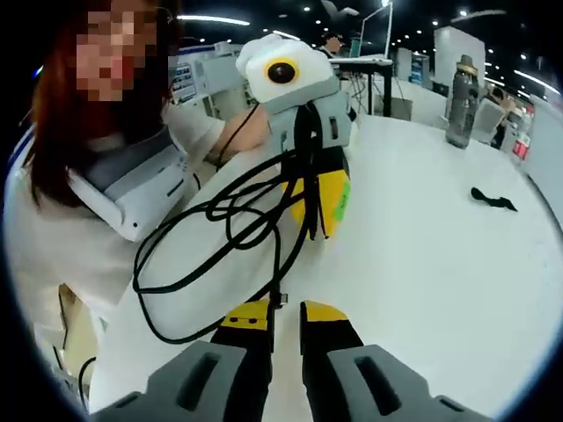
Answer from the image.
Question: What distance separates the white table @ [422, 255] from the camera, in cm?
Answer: 14.2 cm.

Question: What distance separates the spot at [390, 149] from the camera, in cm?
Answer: 29.7 cm.

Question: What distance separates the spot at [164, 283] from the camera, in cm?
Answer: 15.3 cm.

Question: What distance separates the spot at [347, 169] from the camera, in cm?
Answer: 14.3 cm.

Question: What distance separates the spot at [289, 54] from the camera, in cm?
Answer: 10.8 cm.

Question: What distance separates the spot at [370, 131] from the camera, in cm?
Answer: 36.7 cm.

